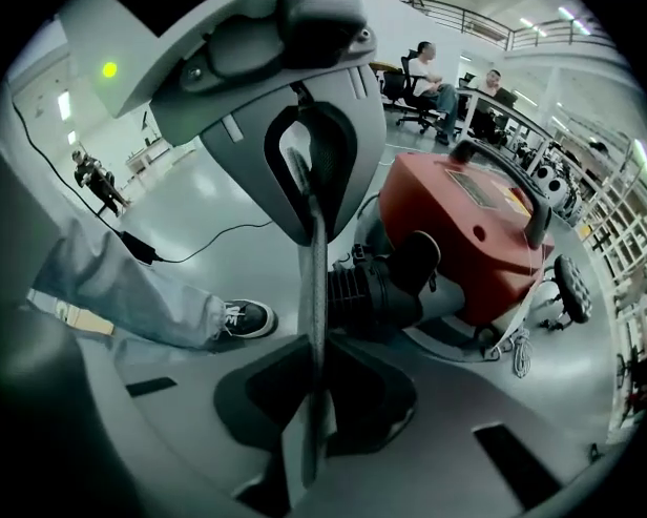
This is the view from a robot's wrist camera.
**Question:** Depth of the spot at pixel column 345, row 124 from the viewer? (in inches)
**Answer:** 2.4 inches.

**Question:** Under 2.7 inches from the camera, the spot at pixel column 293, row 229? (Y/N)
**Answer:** N.

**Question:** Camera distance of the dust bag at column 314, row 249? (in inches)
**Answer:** 3.7 inches.

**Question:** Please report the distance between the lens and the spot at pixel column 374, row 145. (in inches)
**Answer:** 2.8 inches.

